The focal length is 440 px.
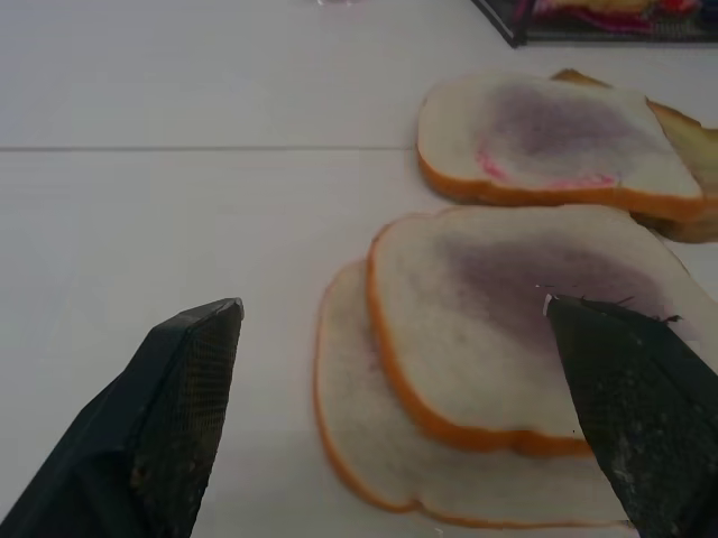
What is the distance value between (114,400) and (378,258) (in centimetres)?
11.8

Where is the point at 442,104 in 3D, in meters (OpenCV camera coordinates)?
(0.047, -0.096, 0.255)

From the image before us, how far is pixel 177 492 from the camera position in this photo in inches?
2.62

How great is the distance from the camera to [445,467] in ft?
0.439

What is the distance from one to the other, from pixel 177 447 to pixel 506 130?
0.750 ft

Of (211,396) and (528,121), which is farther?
(528,121)

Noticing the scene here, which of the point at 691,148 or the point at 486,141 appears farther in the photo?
the point at 691,148

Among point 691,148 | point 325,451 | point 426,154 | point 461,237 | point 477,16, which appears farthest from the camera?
point 477,16

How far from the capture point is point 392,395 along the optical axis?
0.147 m

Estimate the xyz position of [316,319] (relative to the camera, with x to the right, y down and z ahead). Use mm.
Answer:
(-17, 19, 173)

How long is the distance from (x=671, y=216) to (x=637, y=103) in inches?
3.73

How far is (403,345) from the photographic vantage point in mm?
146

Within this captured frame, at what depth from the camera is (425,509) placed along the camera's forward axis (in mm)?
129

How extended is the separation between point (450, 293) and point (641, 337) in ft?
0.294

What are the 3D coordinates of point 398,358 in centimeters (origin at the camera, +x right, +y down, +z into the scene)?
(1.2, 2.8, 14.4)

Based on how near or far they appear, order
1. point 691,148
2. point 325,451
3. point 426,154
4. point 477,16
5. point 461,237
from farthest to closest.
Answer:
1. point 477,16
2. point 691,148
3. point 426,154
4. point 461,237
5. point 325,451

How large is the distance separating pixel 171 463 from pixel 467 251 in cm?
13.4

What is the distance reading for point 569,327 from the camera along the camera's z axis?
0.090m

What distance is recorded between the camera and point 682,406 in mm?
61

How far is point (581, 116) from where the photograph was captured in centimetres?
25.1

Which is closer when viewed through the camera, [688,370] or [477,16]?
[688,370]

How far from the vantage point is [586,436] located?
0.280ft

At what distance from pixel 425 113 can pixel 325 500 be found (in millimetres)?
205
